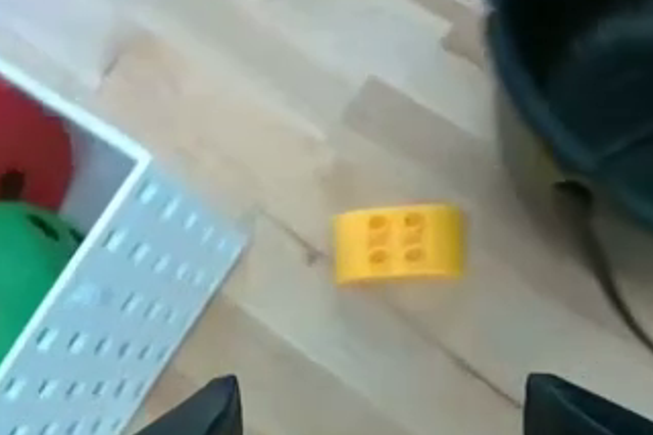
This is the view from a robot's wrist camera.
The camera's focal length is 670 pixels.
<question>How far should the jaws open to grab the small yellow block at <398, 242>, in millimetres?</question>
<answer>I'd say 32 millimetres.</answer>
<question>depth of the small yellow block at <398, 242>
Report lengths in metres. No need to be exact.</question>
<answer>Its depth is about 0.30 metres.</answer>
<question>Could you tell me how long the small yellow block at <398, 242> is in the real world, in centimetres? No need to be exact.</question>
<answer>6 centimetres.</answer>
